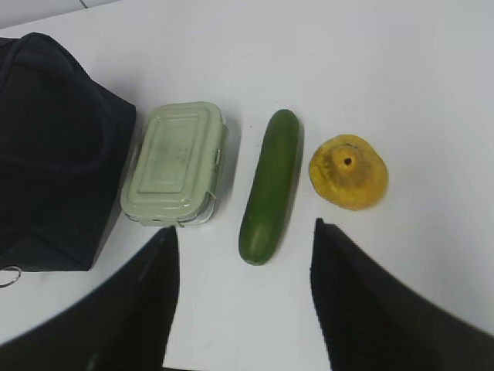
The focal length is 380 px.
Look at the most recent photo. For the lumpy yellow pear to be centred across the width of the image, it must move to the left.
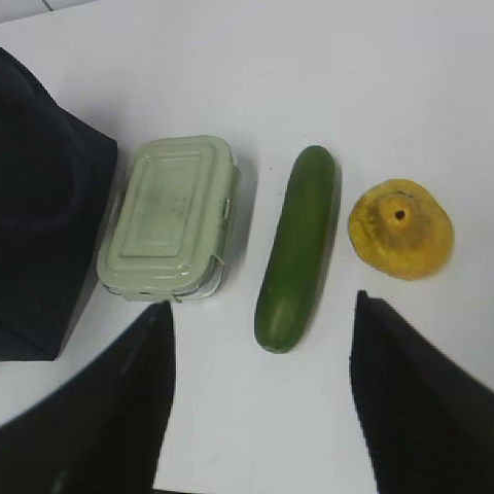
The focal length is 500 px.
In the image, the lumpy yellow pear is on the right.
